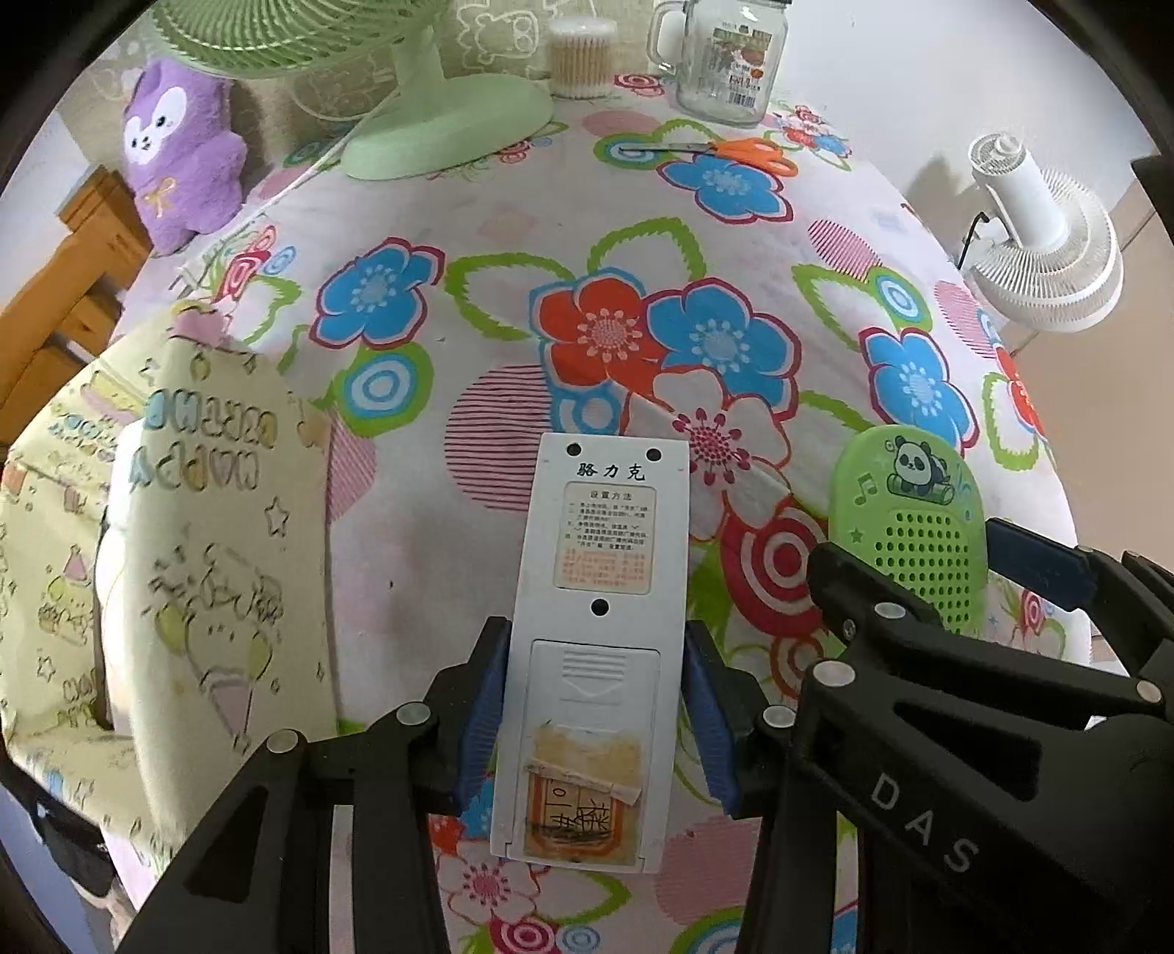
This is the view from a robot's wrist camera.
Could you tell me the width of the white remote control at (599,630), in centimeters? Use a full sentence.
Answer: The white remote control at (599,630) is roughly 4.3 cm across.
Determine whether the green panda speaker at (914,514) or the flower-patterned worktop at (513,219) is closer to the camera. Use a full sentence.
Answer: When the green panda speaker at (914,514) and the flower-patterned worktop at (513,219) are compared by distance to the camera, the closer is the green panda speaker.
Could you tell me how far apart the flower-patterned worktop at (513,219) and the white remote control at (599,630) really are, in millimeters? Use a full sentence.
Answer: Measured in 3D, the distance from the flower-patterned worktop at (513,219) to the white remote control at (599,630) is 222 mm.
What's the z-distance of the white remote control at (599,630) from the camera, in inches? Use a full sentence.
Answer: In this image, the depth of the white remote control at (599,630) is roughly 4.3 in.
